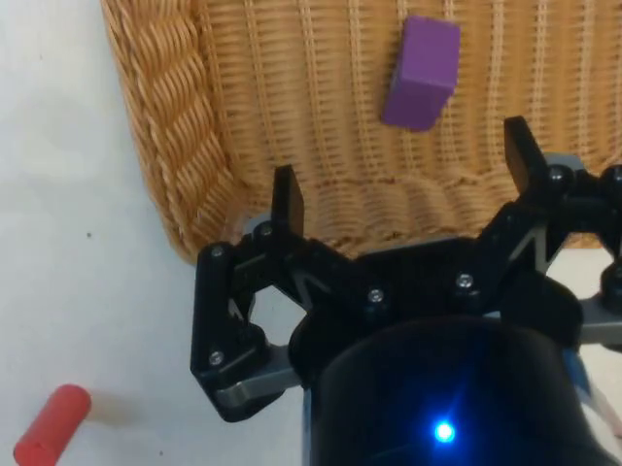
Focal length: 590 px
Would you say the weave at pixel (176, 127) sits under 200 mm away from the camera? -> nope
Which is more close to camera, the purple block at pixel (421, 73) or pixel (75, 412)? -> the purple block at pixel (421, 73)
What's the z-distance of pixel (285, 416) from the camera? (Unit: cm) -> around 43.5 cm
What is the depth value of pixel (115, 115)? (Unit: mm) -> around 352 mm
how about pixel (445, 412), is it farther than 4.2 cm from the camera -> yep
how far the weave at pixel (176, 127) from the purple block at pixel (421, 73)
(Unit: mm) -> around 128 mm
